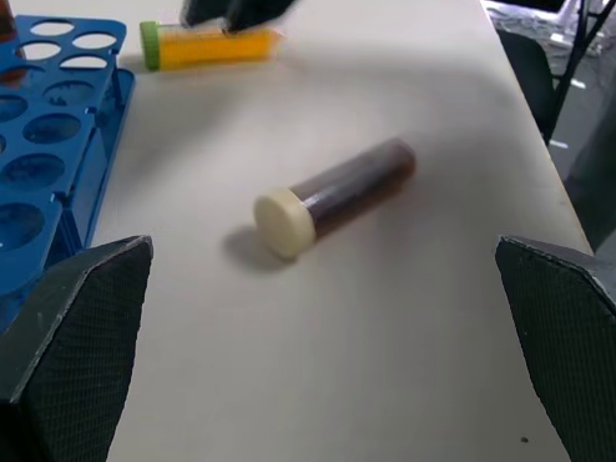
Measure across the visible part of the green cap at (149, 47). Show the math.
Physical size ≈ 3.5 cm
Opposite edges: (149, 21), (149, 69)
Size in the image = 69 - 21 = 48 px
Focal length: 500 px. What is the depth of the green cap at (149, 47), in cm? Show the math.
Depth = focal length * physical size / size in the image = 500 * 3.5 / 48 = 36.5 cm
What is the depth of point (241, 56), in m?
0.406
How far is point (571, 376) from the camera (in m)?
0.076
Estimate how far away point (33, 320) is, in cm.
6.5
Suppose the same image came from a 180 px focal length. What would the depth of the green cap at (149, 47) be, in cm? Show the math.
Depth = focal length * physical size / size in the image = 180 * 3.5 / 48 = 13.1 cm
